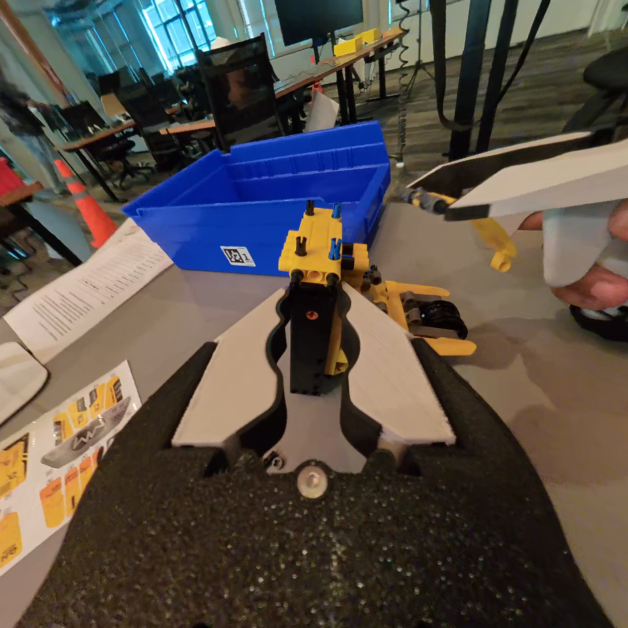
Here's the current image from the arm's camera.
range to the grey table at x=203, y=305: 0.328 meters
estimated depth of the printed paper at x=88, y=288: 0.426 meters
the yellow-and-black brick model at x=314, y=268 depth estimate: 0.122 meters
Euclidean the printed paper at x=88, y=288–the sticker sheet at x=68, y=442: 0.285 meters
farther-by point x=224, y=63 vs the sticker sheet at x=68, y=442: 1.221 meters
range point x=541, y=229 to the yellow-and-black brick model at x=314, y=268: 0.160 meters
